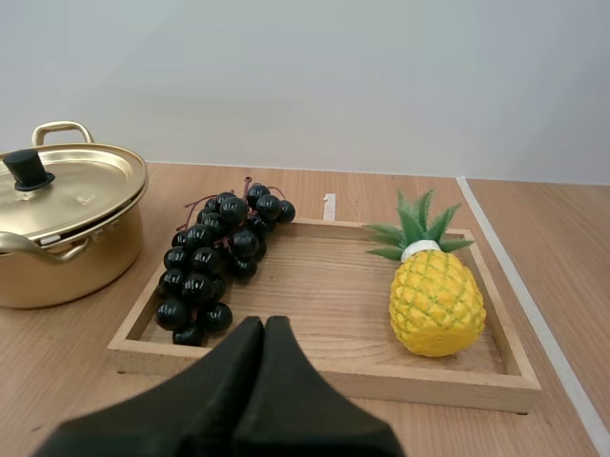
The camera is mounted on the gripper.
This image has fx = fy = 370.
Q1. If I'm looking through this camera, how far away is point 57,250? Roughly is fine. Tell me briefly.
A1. 247 millimetres.

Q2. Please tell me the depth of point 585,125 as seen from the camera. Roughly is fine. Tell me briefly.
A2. 421 millimetres from the camera.

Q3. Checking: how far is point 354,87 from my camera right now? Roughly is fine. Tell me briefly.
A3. It's roughly 419 millimetres from the lens.

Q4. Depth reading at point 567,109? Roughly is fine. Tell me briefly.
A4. 413 millimetres.

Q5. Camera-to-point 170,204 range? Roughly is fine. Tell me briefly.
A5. Approximately 412 millimetres.

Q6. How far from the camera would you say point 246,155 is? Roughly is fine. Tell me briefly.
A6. About 481 millimetres.

